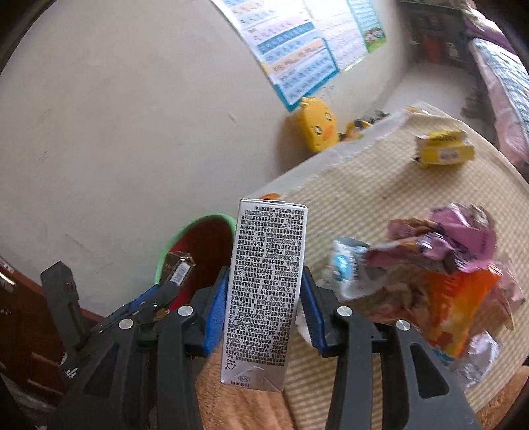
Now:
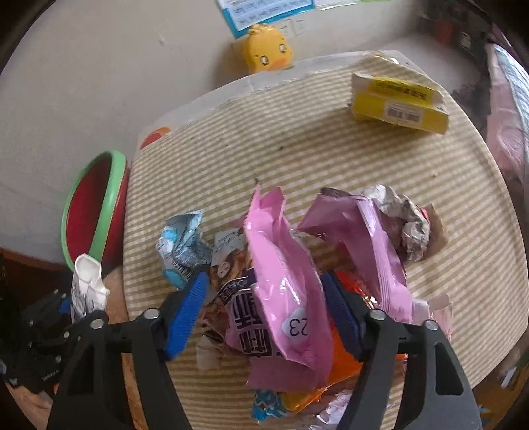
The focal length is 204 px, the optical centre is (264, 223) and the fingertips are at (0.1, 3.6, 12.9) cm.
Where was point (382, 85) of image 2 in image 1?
[433, 140]
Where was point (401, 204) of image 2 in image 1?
[469, 208]
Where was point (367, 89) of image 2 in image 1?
[426, 145]
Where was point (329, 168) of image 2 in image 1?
[418, 205]
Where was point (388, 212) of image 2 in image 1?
[464, 214]
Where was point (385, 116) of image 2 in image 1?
[439, 161]
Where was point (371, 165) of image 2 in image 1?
[440, 196]
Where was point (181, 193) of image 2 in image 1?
[317, 241]
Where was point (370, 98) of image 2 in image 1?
[430, 151]
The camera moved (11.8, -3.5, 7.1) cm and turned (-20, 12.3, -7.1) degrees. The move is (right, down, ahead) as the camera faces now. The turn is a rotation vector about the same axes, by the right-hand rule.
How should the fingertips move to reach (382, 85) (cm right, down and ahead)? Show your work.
In image 1: (433, 140)
Lens distortion: too large to triangulate
Estimated depth ≈ 14.4 cm
Right of the camera ≈ 11.8 cm
Down from the camera ≈ -13.8 cm
From the fingertips = (right, down, depth) − fingertips = (11.8, -13.8, 14.4) − (0.1, 3.6, 12.9) = (11.7, -17.4, 1.5) cm
Between the fingers? no
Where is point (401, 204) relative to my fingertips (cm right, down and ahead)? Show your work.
In image 1: (469, 208)
Lens distortion: too large to triangulate
Estimated depth ≈ 11.0 cm
Right of the camera ≈ 8.9 cm
Down from the camera ≈ -1.2 cm
From the fingertips = (right, down, depth) − fingertips = (8.9, -1.2, 11.0) − (0.1, 3.6, 12.9) = (8.8, -4.8, -1.9) cm
Between the fingers? no
